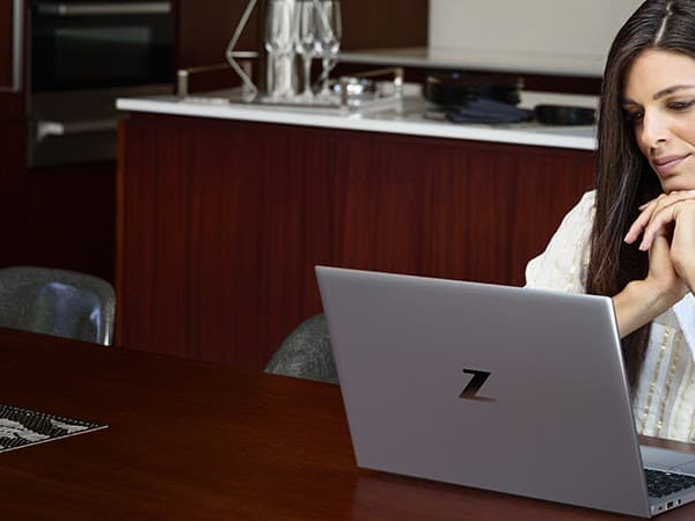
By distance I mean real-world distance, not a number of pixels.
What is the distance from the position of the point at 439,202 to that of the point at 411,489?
2.17 m

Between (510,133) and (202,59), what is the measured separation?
7.44 feet

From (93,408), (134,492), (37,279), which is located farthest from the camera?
(37,279)

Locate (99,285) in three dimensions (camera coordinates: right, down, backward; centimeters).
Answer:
(-41, 4, -277)

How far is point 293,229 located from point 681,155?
2.08 metres

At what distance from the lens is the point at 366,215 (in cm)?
393

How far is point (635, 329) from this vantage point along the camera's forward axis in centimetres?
202

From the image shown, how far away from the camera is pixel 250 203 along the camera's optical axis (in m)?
4.10

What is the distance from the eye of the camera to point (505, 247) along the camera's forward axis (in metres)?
3.73

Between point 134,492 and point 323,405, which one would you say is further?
point 323,405

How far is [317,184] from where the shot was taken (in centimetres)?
399

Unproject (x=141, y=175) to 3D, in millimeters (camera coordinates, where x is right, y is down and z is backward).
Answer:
(-525, -218, -4273)

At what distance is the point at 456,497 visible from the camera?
1.65 m

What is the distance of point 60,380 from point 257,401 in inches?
11.2

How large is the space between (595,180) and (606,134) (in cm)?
9

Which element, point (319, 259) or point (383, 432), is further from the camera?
point (319, 259)

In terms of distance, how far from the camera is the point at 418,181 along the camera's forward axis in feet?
12.6

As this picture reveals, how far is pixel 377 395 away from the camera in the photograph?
66.0 inches

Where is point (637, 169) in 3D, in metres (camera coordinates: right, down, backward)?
(0.37, -0.12, -2.13)

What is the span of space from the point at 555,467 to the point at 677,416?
0.57m

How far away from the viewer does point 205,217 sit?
419 cm

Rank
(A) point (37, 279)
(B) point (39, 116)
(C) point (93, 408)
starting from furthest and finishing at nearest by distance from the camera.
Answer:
1. (B) point (39, 116)
2. (A) point (37, 279)
3. (C) point (93, 408)

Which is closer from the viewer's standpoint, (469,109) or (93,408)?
(93,408)
